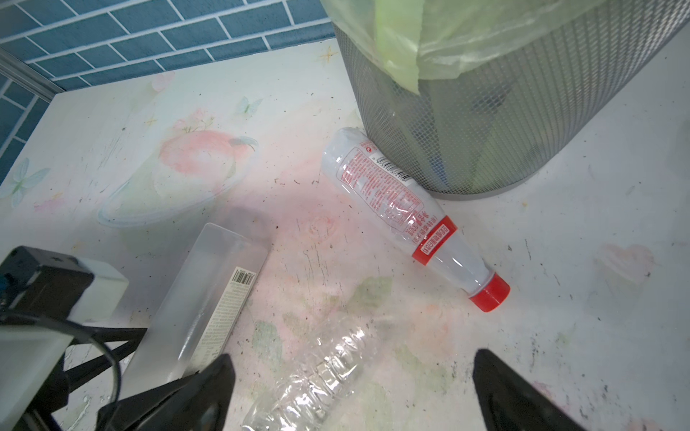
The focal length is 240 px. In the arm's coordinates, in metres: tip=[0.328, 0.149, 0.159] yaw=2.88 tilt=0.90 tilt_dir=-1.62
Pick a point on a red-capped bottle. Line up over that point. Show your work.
Red-capped bottle: pixel (403, 208)
Where the gripper would land: (389, 349)
Error right in the picture: about 0.027 m
Error up in the picture: about 0.105 m
Picture right, in the arm's axes = (cos(yaw), sin(yaw)) = (cos(2.88), sin(2.88)) = (-0.966, 0.259)
Picture up, in the arm's axes = (-sin(yaw), cos(yaw)) = (-0.259, -0.966)
Move = error right * picture right + error up * picture up = 0.027 * (-0.966, 0.259) + 0.105 * (-0.259, -0.966) = (-0.053, -0.094) m
New position = tip + move = (0.328, 0.149) + (-0.053, -0.094) = (0.275, 0.055) m
Distance to move = sqrt((-0.053)^2 + (-0.094)^2) = 0.108 m
Lined up before moving (within 0.02 m)? 0.108 >= 0.02, so no
